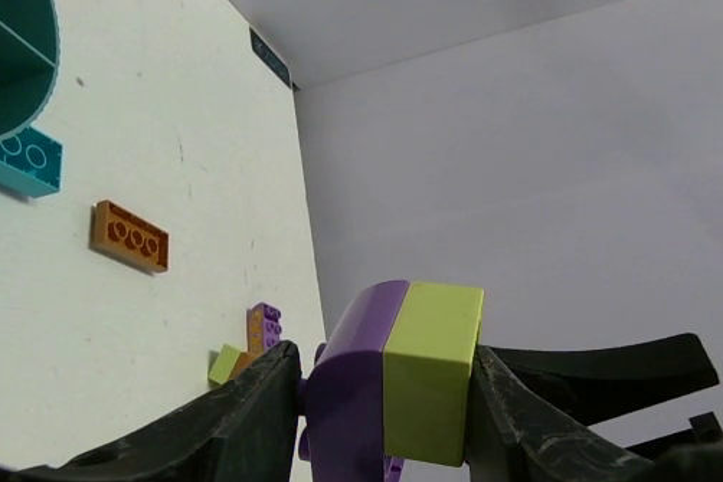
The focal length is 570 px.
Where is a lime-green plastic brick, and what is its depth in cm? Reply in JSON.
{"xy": [434, 370], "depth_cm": 11.9}
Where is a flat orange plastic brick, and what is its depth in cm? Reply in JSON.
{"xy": [130, 236], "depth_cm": 39.8}
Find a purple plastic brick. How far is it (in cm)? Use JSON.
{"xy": [344, 392], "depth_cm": 12.5}
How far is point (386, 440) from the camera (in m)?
0.130
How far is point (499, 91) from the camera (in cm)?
78.2
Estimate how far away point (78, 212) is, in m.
0.368
